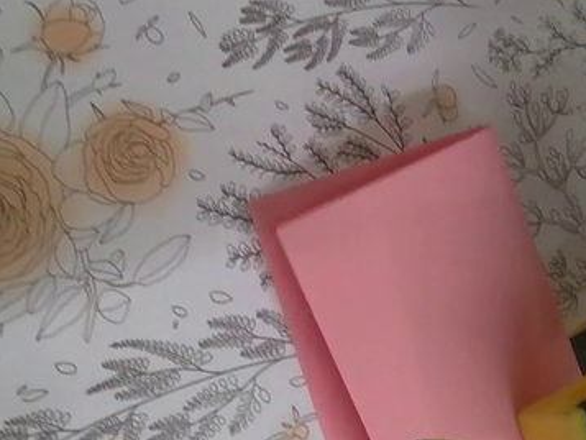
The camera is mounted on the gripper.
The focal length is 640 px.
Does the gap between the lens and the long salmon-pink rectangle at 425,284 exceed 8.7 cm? yes
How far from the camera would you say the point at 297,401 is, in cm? 19.8 cm
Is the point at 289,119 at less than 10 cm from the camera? no
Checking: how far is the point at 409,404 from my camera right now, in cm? 19.5 cm
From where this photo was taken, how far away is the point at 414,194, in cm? 20.3 cm
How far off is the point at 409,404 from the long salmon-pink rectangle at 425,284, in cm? 3.7 cm
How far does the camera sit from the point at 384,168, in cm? 21.1 cm
